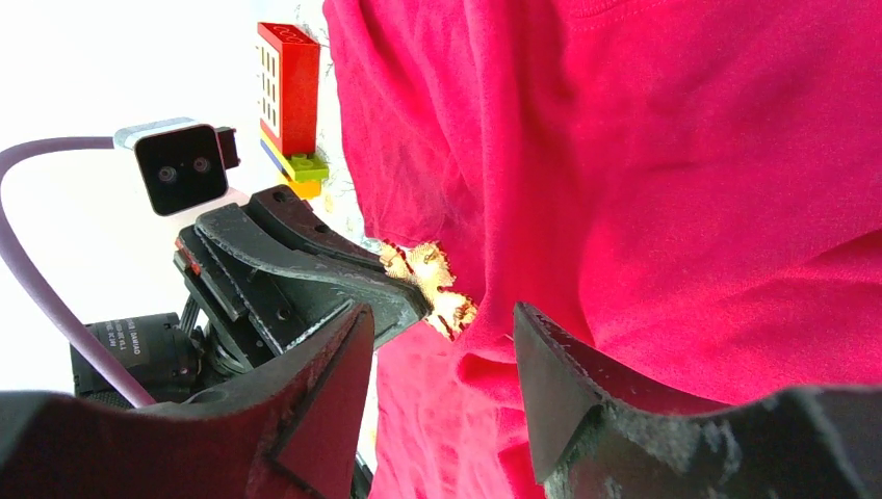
**Question:** How far away along the pointing direction is the cloth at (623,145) from the gripper fingertips?
Options: 10.5 cm | 1.7 cm | 3.1 cm | 5.7 cm
**Answer:** 5.7 cm

**Question:** Tell me how far the end effector's fingertips are from the red toy block at (289,51).
Options: 130.2 cm | 62.6 cm | 14.5 cm | 30.1 cm
**Answer:** 30.1 cm

**Question:** Where's the cloth relative to the claw, left or right?
Options: right | left
**Answer:** right

